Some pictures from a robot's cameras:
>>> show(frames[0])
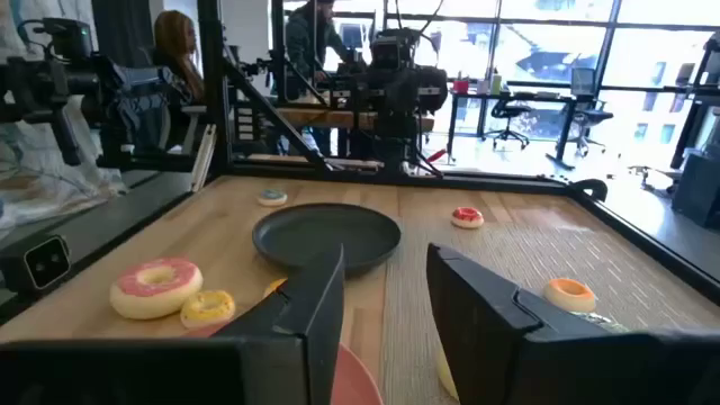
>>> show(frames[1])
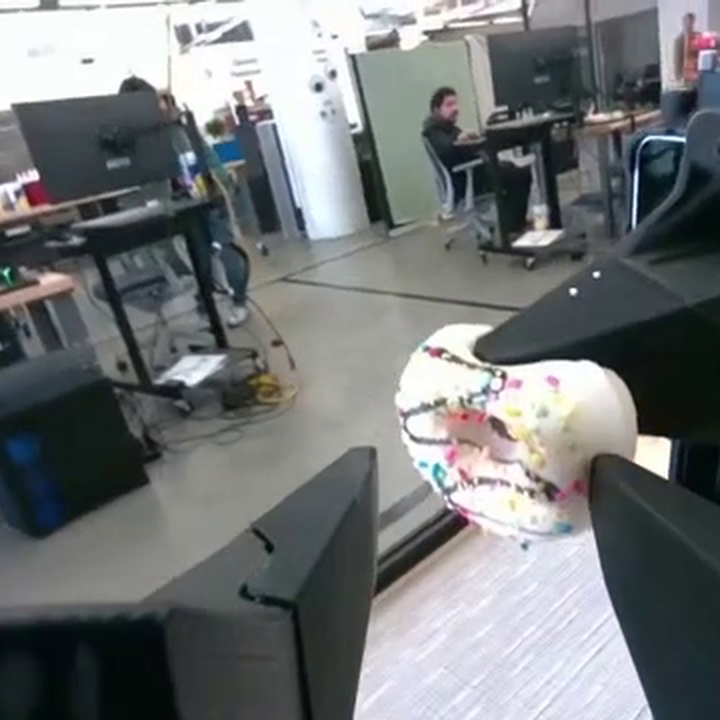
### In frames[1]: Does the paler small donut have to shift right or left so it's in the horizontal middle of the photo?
Left

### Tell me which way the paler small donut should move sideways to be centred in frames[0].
Right

